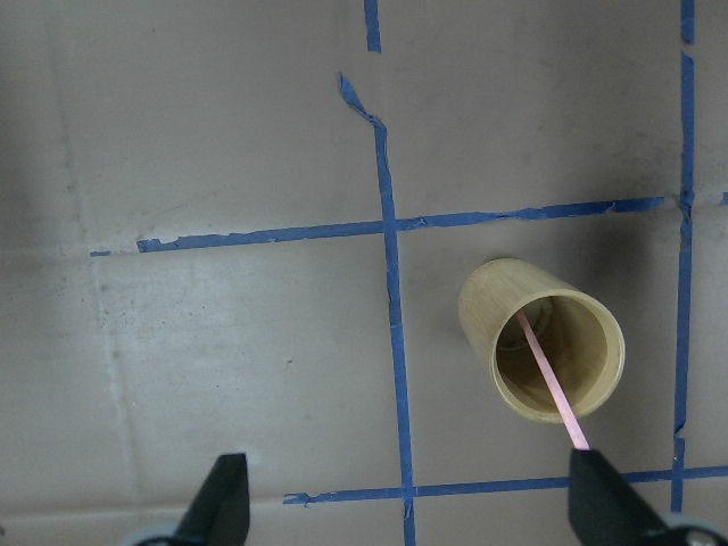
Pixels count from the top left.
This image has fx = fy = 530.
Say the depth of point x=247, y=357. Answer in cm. 45.2
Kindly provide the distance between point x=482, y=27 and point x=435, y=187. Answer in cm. 12.4
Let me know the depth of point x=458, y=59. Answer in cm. 40.3
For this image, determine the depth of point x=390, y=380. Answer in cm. 45.3
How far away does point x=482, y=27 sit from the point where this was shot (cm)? 39.8
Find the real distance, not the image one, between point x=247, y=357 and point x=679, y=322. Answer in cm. 36.6
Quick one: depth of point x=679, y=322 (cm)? 43.8
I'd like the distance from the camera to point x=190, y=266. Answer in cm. 43.8
